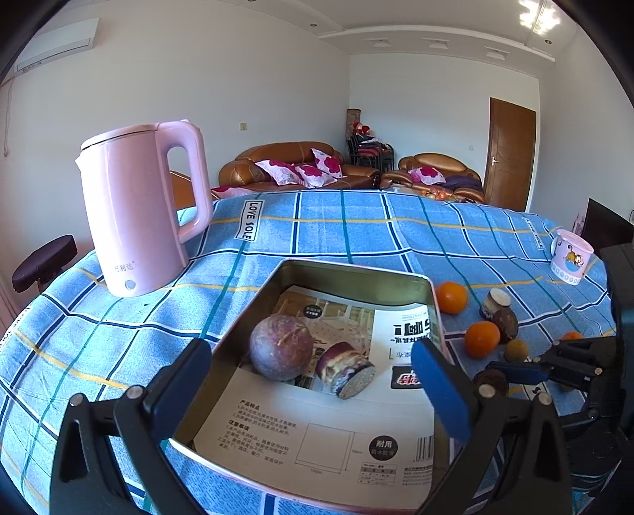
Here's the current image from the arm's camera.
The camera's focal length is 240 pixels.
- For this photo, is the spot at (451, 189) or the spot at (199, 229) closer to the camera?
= spot at (199, 229)
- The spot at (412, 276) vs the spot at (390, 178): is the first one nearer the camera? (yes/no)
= yes
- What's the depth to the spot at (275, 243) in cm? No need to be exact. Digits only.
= 36
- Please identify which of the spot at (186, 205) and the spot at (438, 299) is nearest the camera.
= spot at (438, 299)
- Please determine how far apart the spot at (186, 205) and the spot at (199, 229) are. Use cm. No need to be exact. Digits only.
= 75
